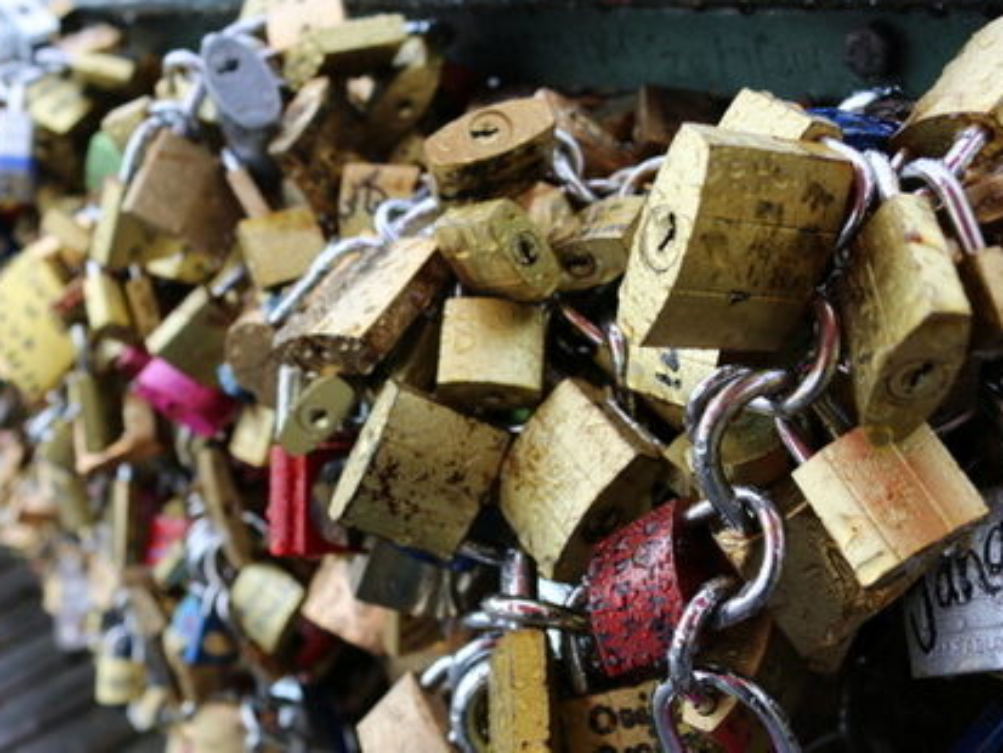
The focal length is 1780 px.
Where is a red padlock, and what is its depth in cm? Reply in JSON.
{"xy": [647, 586], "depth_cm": 39.2}
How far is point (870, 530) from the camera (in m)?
0.360
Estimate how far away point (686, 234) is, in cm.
35.2
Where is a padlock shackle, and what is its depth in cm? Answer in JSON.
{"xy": [749, 703], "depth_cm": 37.9}
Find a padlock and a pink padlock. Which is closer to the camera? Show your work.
Padlock: pixel (902, 314), depth ~ 33.6 cm
Pink padlock: pixel (183, 399), depth ~ 61.7 cm
Comparison: 33.6 < 61.7
Closer to the camera: padlock
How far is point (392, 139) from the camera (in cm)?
57.5
